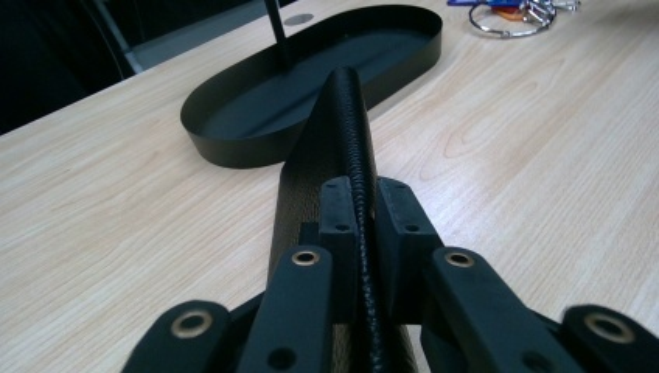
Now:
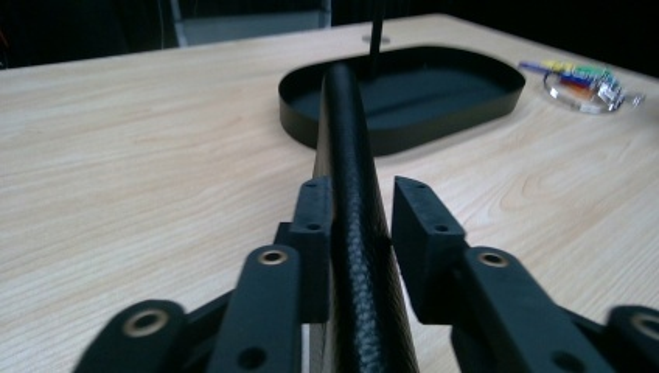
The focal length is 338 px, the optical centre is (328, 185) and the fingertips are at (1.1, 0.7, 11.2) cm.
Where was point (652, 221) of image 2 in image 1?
[582, 149]
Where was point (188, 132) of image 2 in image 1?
[105, 184]
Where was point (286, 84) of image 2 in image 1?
[195, 104]
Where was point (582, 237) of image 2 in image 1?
[506, 188]
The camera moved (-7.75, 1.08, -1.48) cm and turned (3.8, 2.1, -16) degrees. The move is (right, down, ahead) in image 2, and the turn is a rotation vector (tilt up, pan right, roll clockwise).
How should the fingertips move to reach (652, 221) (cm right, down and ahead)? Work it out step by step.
Match in image 1: (582, 149)
Lens distortion: small
Corrected for the turn = (582, 149) rotated by (-3.8, -2.1, 16) degrees = (561, 240)
Shift in x = 561 - 652 = -91 px
Pixels from centre = 561 - 328 = 233 px
Depth = (focal length * move right - pixels from centre * move ahead) / shift = (338 * (-7.75) - 233 * (-1.48)) / (-91) = (-2619.5 - (-344.84)) / (-91) = -2274.66 / (-91) = 25.0 cm
Right of the camera ~ 24.2 cm
Down from the camera ~ 2.7 cm
From the fingertips = (right, down, depth) - fingertips = (24.2, 2.7, 25.0) - (1.1, 0.7, 11.2) = (23.1, 2.0, 13.8) cm
Between the fingers? no
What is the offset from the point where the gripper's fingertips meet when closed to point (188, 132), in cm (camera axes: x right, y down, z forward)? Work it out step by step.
Match in image 1: (105, 184)
Lens distortion: small
Corrected for the turn = (105, 184) rotated by (-3.8, -2.1, 16) degrees = (94, 142)
Shift in x = 94 - 188 = -94 px
Pixels from centre = 94 - 328 = -234 px
Depth = (focal length * move right - pixels from centre * move ahead) / shift = (338 * (-7.75) - (-234) * (-1.48)) / (-94) = (-2619.5 - 346.32) / (-94) = -2965.82 / (-94) = 31.6 cm
Right of the camera = (x - centre x) * depth / focal length = (188 - 328) * 31.6 / 338 = -13.1 cm
Down from the camera = (y - centre y) * depth / focal length = (132 - 185) * 31.6 / 338 = -5.0 cm
From the fingertips = (right, down, depth) - fingertips = (-13.1, -5.0, 31.6) - (1.1, 0.7, 11.2) = (-14.2, -5.7, 20.4) cm
Between the fingers? no
